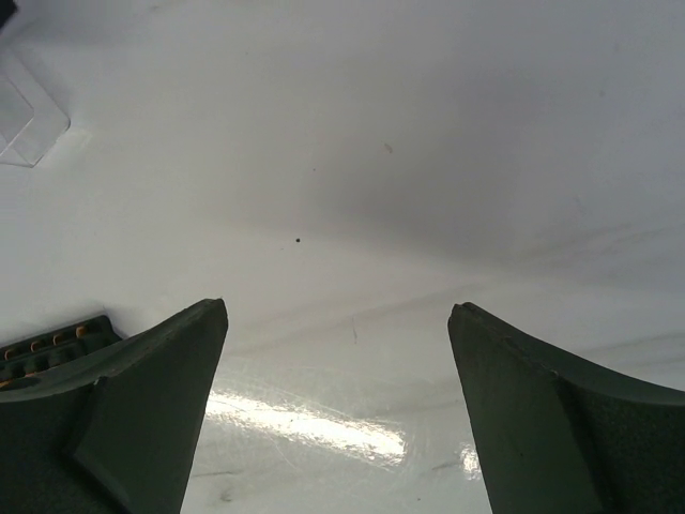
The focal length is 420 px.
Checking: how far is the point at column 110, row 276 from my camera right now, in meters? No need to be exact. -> 0.23 m
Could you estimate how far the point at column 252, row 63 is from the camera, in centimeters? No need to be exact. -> 21 cm
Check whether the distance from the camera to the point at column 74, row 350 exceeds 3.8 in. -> Yes
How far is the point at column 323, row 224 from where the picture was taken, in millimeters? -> 211 mm
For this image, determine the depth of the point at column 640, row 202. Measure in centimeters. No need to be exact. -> 19 cm
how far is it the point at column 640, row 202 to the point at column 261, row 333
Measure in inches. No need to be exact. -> 8 in
